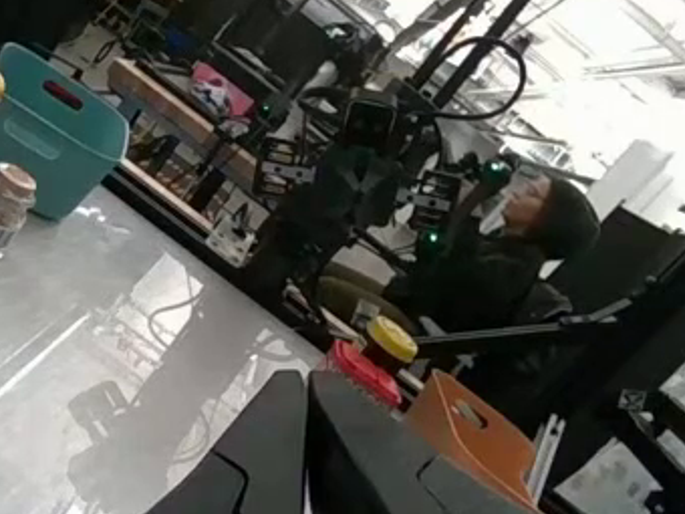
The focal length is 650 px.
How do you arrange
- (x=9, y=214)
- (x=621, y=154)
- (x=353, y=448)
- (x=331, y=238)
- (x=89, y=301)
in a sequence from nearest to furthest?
(x=353, y=448) < (x=9, y=214) < (x=89, y=301) < (x=331, y=238) < (x=621, y=154)

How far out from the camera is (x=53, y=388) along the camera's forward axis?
1.196 ft

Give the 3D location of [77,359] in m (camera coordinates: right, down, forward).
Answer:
(-0.173, 0.067, 0.406)

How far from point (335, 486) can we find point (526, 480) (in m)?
0.710

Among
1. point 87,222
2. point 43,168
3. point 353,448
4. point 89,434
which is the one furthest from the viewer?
point 87,222

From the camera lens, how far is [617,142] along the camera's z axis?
436.0 centimetres

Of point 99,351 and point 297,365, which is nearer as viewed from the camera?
point 99,351

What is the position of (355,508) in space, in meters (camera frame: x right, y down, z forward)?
(0.001, 0.029, 0.073)

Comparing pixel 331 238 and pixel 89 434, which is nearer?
pixel 89 434

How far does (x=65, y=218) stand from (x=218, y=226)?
28.0 centimetres

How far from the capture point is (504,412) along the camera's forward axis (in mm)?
819

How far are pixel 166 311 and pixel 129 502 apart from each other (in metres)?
0.253

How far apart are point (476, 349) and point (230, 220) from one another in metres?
0.361

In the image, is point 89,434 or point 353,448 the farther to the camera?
point 89,434

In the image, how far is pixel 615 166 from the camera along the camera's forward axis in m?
4.322

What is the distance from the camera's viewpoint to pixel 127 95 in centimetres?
177.8

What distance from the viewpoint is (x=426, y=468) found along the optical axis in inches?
2.82

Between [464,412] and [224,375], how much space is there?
1.032ft

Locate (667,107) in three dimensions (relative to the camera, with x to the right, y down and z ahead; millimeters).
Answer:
(1937, -891, 4287)

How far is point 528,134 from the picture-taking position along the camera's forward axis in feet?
15.102

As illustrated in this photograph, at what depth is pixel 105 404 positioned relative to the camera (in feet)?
1.269

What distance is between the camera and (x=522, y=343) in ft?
2.598

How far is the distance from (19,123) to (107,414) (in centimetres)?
27.8
